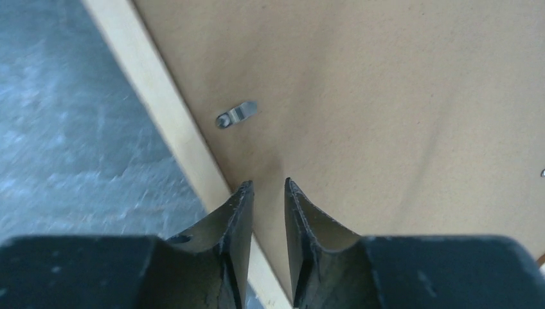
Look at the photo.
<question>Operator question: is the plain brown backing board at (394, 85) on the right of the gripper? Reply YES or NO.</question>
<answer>YES</answer>
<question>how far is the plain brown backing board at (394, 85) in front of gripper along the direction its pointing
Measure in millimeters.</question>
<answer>Around 70 millimeters to go.</answer>
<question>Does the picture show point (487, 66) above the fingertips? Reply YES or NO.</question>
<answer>YES.</answer>
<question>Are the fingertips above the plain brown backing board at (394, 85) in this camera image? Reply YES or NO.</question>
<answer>NO.</answer>
